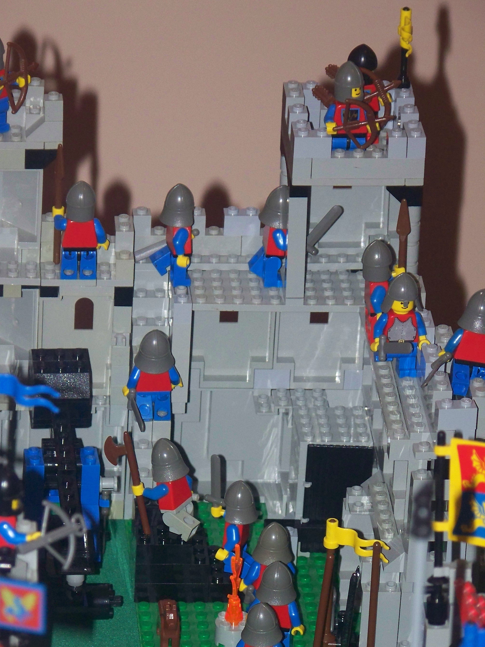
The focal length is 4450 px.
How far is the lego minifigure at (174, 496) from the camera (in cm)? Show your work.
Opposite edges: (165, 438), (184, 541)
Physical size ≈ 4.5 cm
Size in pixels = √((184 − 165)² + (541 − 438)²) = 105 px
Distance = focal length × physical size / size in pixels = 4450 × 4.5 / 105 = 190.7 cm
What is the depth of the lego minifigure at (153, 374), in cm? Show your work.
Opposite edges: (169, 340), (138, 426)
Physical size ≈ 3.9 cm
Size in pixels = √((169 − 138)² + (426 − 340)²) = 91 px
Distance = focal length × physical size / size in pixels = 4450 × 3.9 / 91 = 190.7 cm
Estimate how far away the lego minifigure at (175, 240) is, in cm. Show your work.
Opposite edges: (178, 183), (173, 286)
Physical size ≈ 4.5 cm
Size in pixels = √((178 − 173)² + (286 − 183)²) = 103 px
Distance = focal length × physical size / size in pixels = 4450 × 4.5 / 103 = 194.4 cm
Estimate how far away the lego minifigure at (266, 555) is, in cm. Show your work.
Opposite edges: (281, 525), (255, 589)
Physical size ≈ 2.9 cm
Size in pixels = √((281 − 255)² + (589 − 525)²) = 69 px
Distance = focal length × physical size / size in pixels = 4450 × 2.9 / 69 = 187.0 cm
